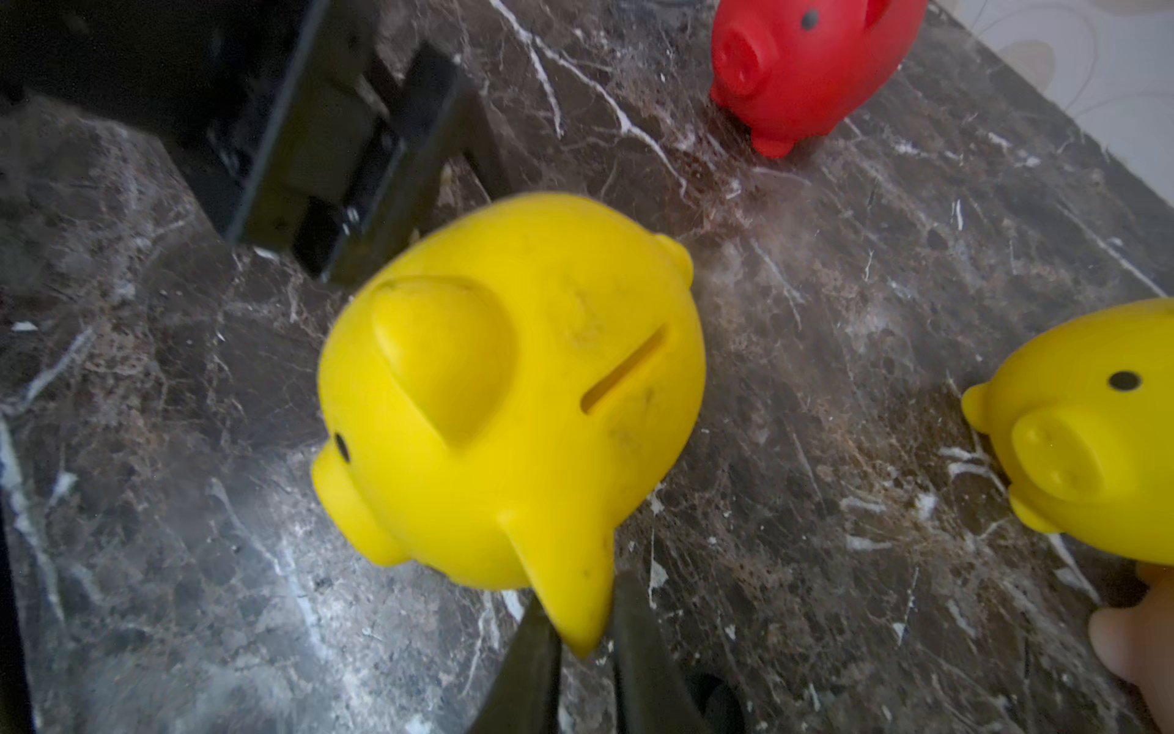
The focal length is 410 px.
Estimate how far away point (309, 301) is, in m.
0.20
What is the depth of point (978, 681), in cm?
17.9
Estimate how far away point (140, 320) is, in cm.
18.8
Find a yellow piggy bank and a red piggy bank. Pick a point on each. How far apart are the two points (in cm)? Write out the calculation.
Yellow piggy bank: at (509, 394), depth ≈ 7.6 cm
Red piggy bank: at (806, 64), depth ≈ 21.6 cm
Offset in the image plane ≈ 20.1 cm
Depth offset = 21.6 - 7.6 = 14.0 cm
Distance = sqrt(offset in the image plane^2 + depth offset^2) = sqrt(20.1^2 + 14.0^2) = 24.5 cm
